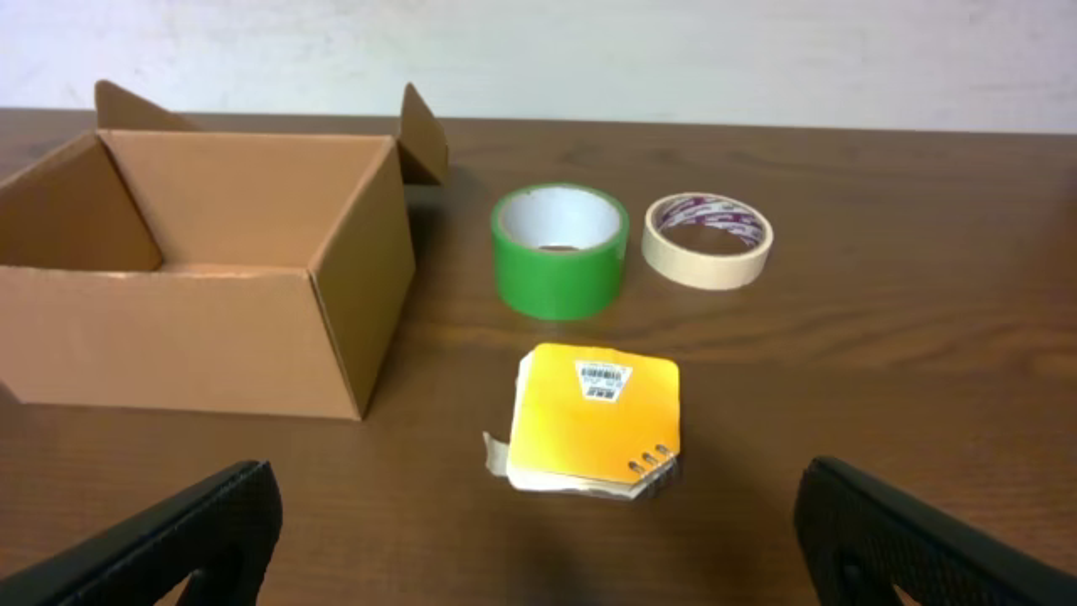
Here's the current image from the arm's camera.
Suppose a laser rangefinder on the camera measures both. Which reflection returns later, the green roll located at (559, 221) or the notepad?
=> The green roll.
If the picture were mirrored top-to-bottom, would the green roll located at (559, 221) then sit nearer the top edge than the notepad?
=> No.
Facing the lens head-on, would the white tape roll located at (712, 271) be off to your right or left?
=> Left.
